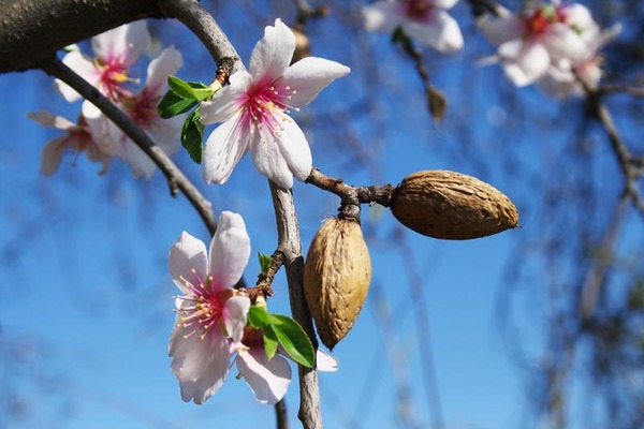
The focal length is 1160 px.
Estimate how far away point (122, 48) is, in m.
0.405
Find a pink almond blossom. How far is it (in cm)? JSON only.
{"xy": [207, 306], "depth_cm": 30.7}
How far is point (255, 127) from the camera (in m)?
0.316
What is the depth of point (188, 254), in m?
0.304
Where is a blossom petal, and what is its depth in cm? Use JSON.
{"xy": [229, 250], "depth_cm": 29.8}
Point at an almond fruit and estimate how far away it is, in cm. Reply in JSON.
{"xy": [452, 206], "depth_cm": 29.2}
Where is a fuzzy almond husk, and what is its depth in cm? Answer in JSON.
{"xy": [336, 278], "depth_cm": 27.5}
